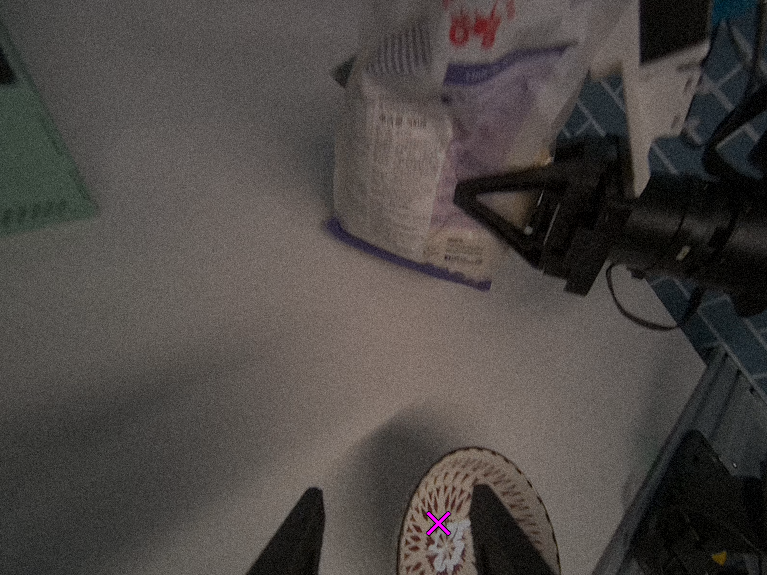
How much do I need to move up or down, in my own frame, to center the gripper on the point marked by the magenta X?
Down 5.9 inches
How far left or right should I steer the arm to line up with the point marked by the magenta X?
Right 1.2 inches
